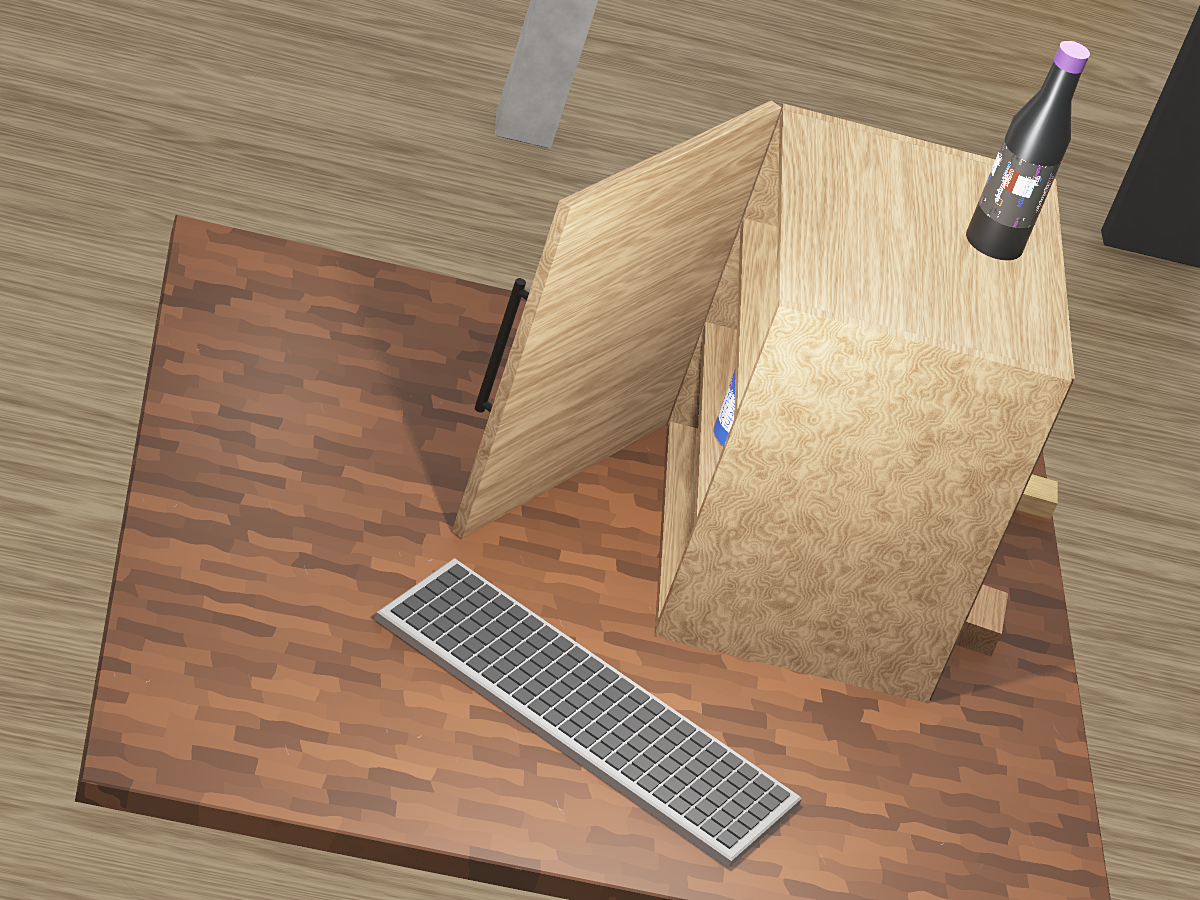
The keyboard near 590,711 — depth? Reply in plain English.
Looks like 3.5 m.

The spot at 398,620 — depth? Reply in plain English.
Looks like 3.5 m.

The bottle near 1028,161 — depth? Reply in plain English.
Looks like 3.5 m.

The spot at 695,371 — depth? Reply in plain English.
Looks like 3.9 m.

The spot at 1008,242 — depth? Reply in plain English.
Looks like 3.6 m.

